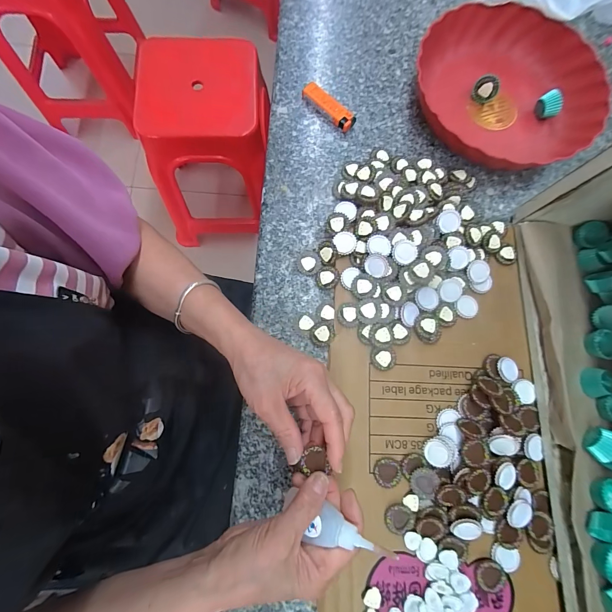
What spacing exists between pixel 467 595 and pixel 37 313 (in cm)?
42.9

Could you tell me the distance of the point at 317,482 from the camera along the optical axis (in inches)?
9.99

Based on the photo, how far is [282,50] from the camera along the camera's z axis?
442 mm

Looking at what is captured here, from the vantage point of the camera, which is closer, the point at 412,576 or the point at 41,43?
the point at 412,576

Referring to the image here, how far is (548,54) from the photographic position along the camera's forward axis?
1.397 feet

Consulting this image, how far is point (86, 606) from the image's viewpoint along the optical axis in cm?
25.3

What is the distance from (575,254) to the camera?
382 millimetres

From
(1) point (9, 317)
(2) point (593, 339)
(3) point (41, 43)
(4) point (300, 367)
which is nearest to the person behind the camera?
(1) point (9, 317)

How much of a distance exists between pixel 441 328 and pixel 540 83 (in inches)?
15.35

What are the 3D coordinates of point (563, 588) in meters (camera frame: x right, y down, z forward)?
(0.247, 0.272, 0.302)

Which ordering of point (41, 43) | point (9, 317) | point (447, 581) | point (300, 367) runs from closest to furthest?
point (9, 317) < point (300, 367) < point (447, 581) < point (41, 43)

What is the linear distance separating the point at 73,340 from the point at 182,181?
3.709 feet

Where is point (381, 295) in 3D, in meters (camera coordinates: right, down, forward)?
(0.085, -0.012, 0.353)

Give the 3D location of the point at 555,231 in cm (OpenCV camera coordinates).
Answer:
(30.2, -9.0, 37.9)

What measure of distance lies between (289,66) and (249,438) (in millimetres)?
488

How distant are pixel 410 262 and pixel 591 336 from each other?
0.221 metres

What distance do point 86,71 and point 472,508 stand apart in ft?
5.908

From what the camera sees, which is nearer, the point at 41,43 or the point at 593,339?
the point at 593,339

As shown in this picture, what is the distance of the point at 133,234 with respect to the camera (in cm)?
29.4

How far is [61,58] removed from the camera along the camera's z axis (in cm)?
126.4

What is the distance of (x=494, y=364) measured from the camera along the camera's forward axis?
346 mm

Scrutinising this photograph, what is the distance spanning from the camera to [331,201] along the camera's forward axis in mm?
398

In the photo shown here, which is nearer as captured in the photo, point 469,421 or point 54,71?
point 469,421
